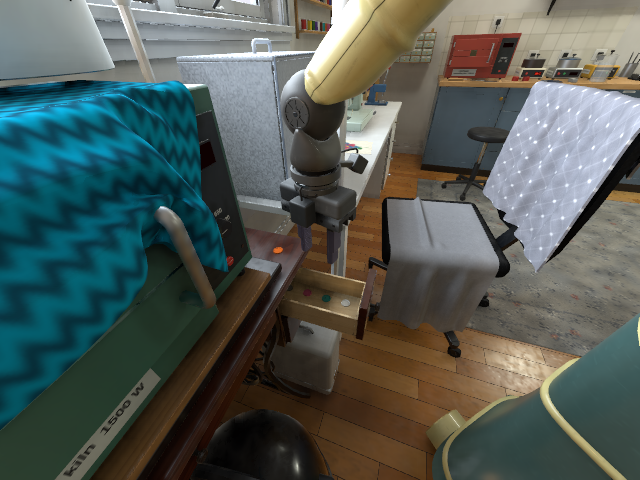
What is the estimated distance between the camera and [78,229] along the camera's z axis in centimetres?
17.1

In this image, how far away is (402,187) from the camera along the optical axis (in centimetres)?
253.0

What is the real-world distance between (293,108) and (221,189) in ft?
0.630

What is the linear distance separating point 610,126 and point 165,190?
106.9 centimetres

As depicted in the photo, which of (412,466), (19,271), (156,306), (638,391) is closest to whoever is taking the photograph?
(19,271)

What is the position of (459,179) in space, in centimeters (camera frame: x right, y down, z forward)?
(145.7, -63.2, 257.0)

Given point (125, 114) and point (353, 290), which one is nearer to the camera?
point (125, 114)

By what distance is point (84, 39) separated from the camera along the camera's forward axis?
0.279m

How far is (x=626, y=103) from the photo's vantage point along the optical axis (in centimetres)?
64.5

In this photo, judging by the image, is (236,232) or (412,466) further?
(412,466)

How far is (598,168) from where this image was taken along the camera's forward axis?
66.1 cm

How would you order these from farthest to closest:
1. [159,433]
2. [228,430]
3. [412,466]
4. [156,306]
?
[412,466] → [228,430] → [159,433] → [156,306]

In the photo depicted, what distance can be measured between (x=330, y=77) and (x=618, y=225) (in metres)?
2.887

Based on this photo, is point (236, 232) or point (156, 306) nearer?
point (156, 306)

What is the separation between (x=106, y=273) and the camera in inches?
6.70

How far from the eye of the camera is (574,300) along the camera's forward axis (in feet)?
4.560

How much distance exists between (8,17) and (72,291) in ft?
0.881

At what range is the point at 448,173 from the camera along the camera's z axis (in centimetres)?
277.4

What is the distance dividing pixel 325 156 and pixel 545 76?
11.024 ft

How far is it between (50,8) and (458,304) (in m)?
1.255

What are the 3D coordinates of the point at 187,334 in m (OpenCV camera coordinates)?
(-0.192, 0.137, 0.357)

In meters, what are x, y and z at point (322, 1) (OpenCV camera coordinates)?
(0.017, -1.638, 1.691)

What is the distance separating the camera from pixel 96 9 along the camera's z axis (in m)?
0.570
